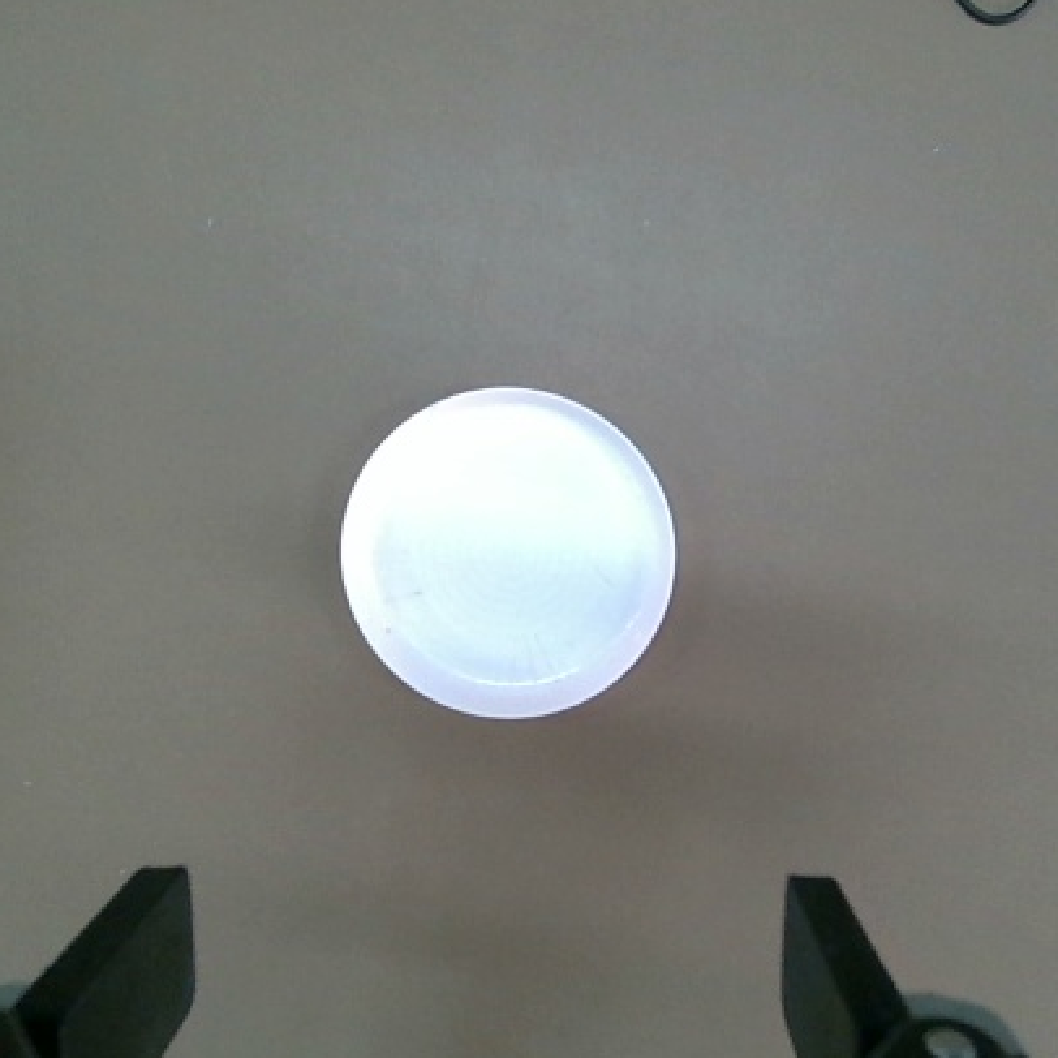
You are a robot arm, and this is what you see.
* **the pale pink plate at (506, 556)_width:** 18.7 cm
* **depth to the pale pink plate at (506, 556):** 57.3 cm
